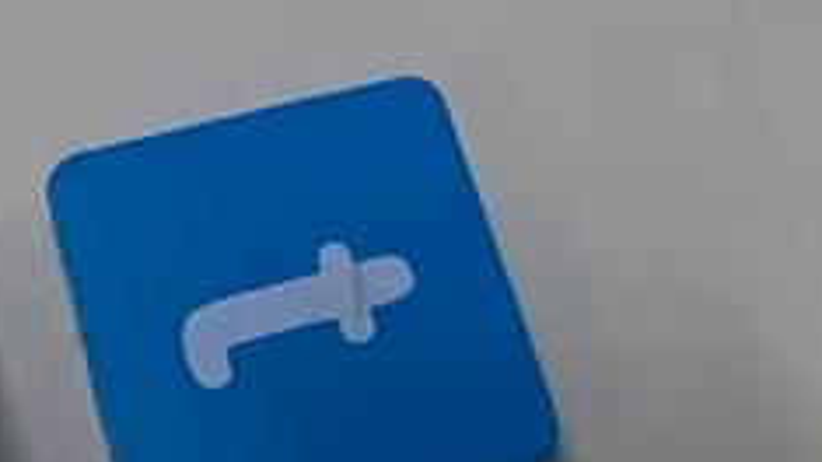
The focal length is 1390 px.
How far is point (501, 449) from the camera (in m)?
0.099
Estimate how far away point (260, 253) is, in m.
0.102
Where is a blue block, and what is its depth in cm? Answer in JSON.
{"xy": [299, 313], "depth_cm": 10.1}
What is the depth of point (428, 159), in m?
0.106
